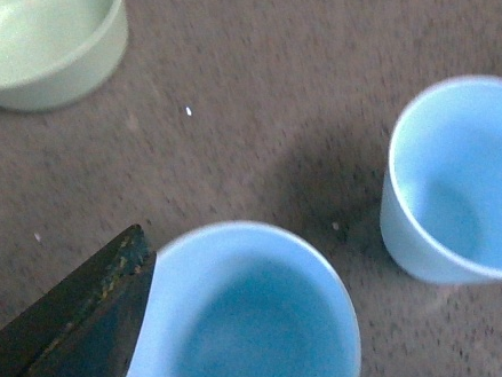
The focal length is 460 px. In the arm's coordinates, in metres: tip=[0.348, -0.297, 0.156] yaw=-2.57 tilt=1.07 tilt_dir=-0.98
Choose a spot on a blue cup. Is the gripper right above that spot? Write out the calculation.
Blue cup: at (492, 162)
Going straight down, the gripper lands at: (315, 300)
Error right in the picture ≈ 0.086 m
Error up in the picture ≈ 0.067 m
Picture right, in the arm's axes = (cos(yaw), sin(yaw)) = (cos(-2.57), sin(-2.57)) = (-0.841, -0.541)
Picture up, in the arm's axes = (-sin(yaw), cos(yaw)) = (0.541, -0.841)
Move = error right * picture right + error up * picture up = 0.086 * (-0.841, -0.541) + 0.067 * (0.541, -0.841) = (-0.036, -0.103) m
New position = tip + move = (0.348, -0.297) + (-0.036, -0.103) = (0.312, -0.400) m
Length of the move = sqrt((-0.036)^2 + (-0.103)^2) = 0.109 m
Lined up (within 0.02 m)? 0.109 >= 0.02, so no
